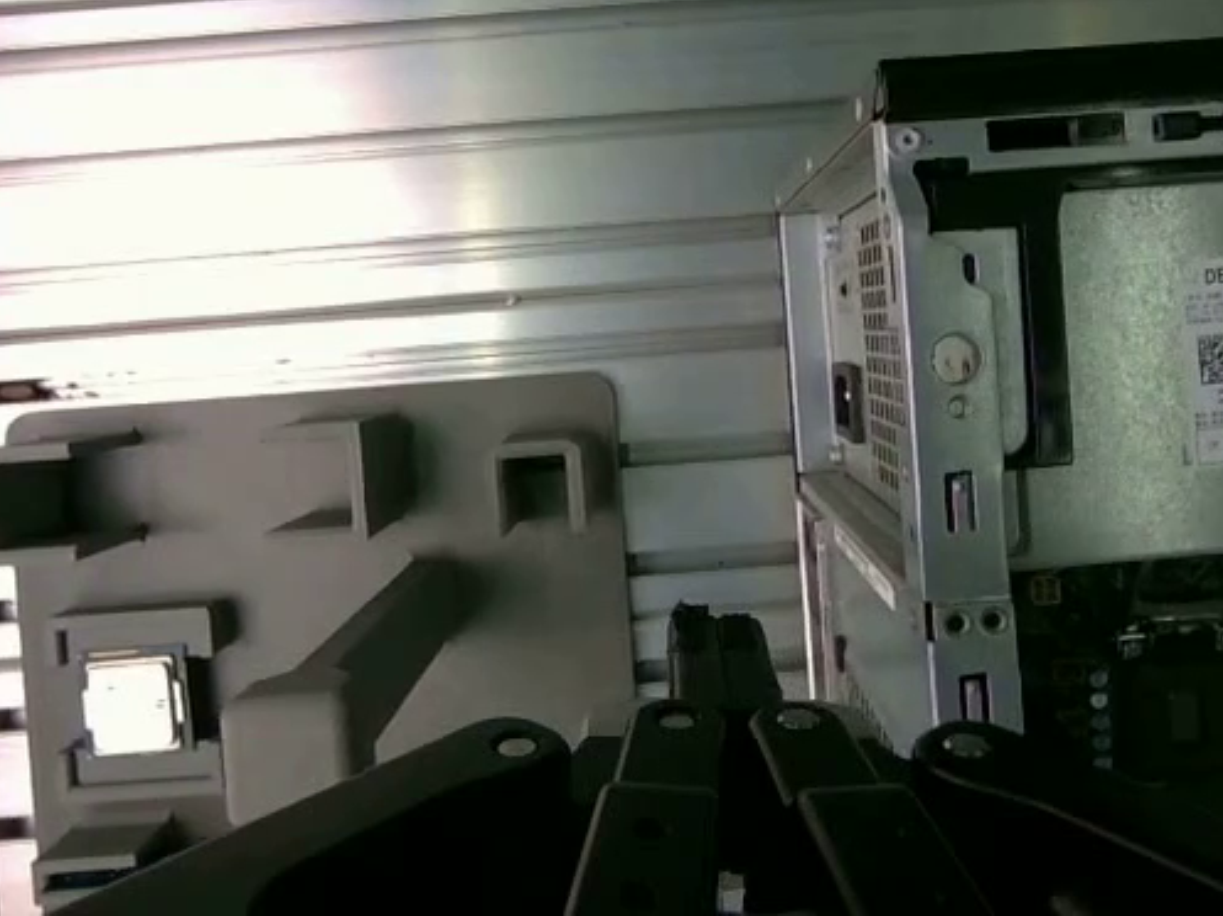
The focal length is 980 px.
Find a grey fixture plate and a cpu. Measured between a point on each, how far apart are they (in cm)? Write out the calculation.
Grey fixture plate: at (422, 584), depth ≈ 31.5 cm
Cpu: at (129, 703), depth ≈ 33.3 cm
Gap across the image ≈ 11.6 cm
Depth gap = 33.3 − 31.5 = 1.8 cm
Straight-line distance = √(gap across the image² + depth gap²) = √(11.6² + 1.8²) = 11.7 cm
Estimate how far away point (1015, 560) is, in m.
0.197
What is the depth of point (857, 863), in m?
0.083
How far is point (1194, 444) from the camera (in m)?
0.197
